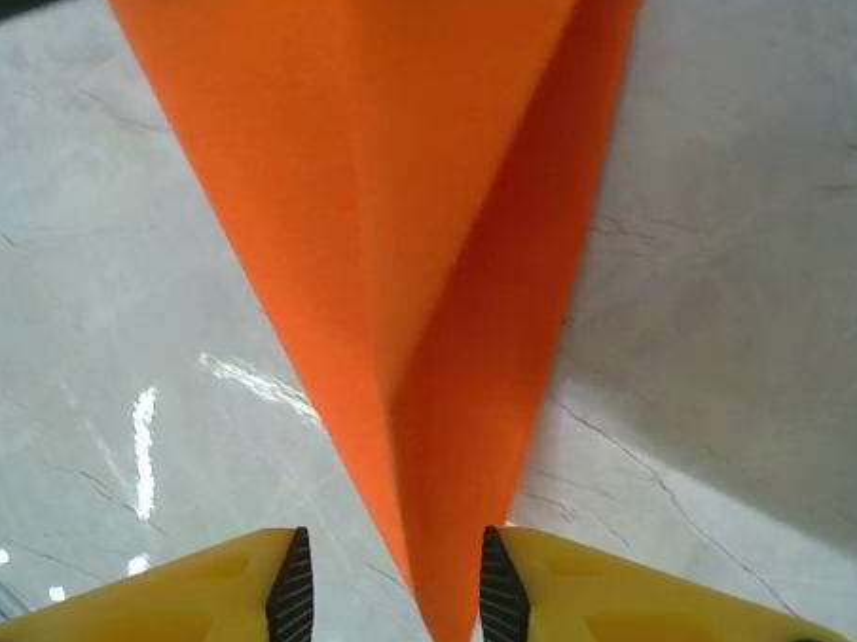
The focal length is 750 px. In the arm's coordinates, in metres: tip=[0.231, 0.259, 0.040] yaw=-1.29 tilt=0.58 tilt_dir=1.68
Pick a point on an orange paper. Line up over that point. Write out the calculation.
Orange paper: pixel (385, 72)
Spot straight below the gripper: (485, 464)
Error right in the picture ≈ -0.017 m
Error up in the picture ≈ 0.056 m
Picture right, in the arm's axes = (cos(yaw), sin(yaw)) = (cos(-1.29), sin(-1.29)) = (0.277, -0.961)
Picture up, in the arm's axes = (-sin(yaw), cos(yaw)) = (0.961, 0.277)
Move = error right × picture right + error up × picture up = -0.017 × (0.277, -0.961) + 0.056 × (0.961, 0.277) = (0.049, 0.032) m
Target = tip + move = (0.231, 0.259) + (0.049, 0.032) = (0.280, 0.291) m
Distance to move = √(0.049² + 0.032²) = 0.059 m
Lined up to begin with (within 0.02 m)? 0.059 ≥ 0.02, so no
